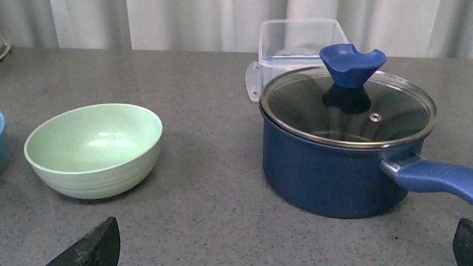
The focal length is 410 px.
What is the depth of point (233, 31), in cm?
75.8
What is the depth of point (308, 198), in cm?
37.9
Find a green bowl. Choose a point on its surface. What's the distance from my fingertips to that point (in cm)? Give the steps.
Where the fingertips would meet: pixel (278, 228), depth: about 10.0 cm
Green bowl: pixel (93, 152), depth: about 45.7 cm
Ahead = object depth - fingertip depth = 45.7 - 10.0 = 35.7 cm
Right of the fingertips: about -18.1 cm
Down from the fingertips: about -0.5 cm
Straight-line distance = sqrt(ahead^2 + right^2 + down^2) = sqrt(35.7^2 + (-18.1)^2 + (-0.5)^2) = 40.0 cm
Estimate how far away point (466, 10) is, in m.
0.745
